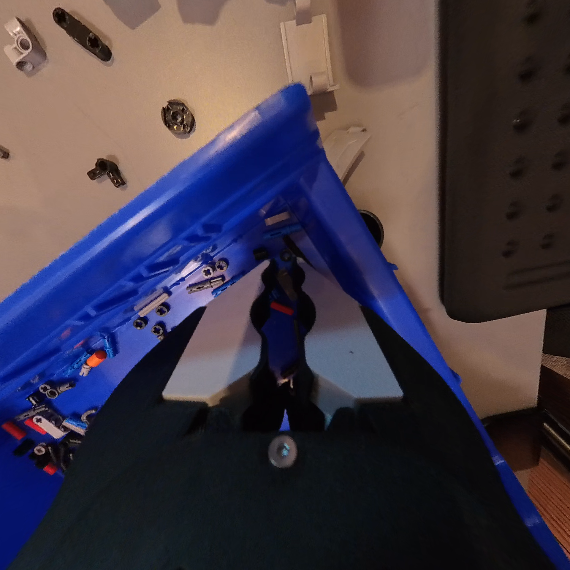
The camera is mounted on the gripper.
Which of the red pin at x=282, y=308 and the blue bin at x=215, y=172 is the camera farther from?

The red pin.

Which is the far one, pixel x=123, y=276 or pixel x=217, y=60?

Pixel x=217, y=60.

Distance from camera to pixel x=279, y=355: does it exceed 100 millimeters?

Yep.

